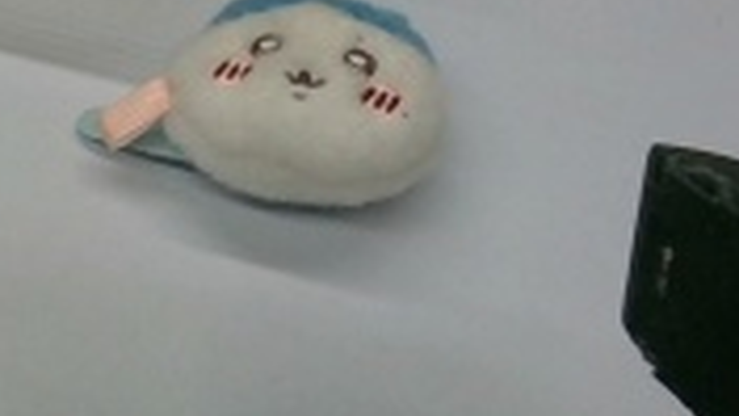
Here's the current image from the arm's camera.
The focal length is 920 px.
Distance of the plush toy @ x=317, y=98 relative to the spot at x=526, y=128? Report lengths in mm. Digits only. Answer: 69
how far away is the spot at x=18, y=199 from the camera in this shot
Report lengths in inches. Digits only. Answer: 8.1
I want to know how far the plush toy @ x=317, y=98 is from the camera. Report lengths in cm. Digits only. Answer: 19.2
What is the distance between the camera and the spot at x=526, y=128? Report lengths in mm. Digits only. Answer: 239
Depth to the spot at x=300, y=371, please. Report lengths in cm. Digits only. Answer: 19.2
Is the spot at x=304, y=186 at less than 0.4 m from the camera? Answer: Yes
